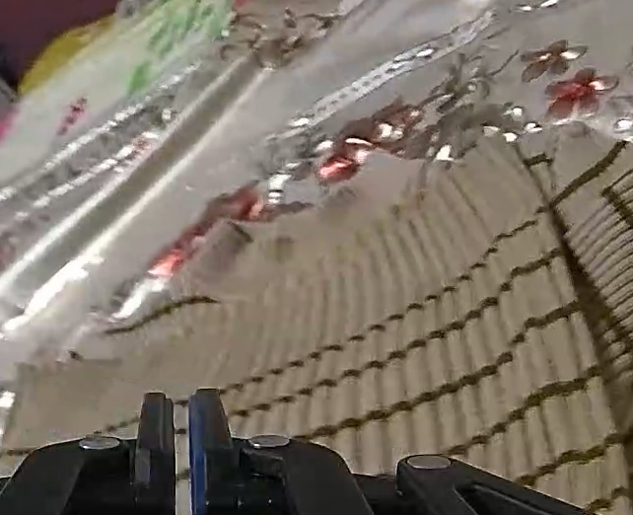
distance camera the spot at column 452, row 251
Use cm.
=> 32.4 cm
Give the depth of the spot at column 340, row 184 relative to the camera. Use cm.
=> 41.9 cm
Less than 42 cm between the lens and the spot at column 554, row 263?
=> Yes
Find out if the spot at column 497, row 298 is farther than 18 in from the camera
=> No
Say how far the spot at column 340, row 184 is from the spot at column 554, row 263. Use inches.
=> 6.7 in
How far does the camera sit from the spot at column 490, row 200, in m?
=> 0.331 m
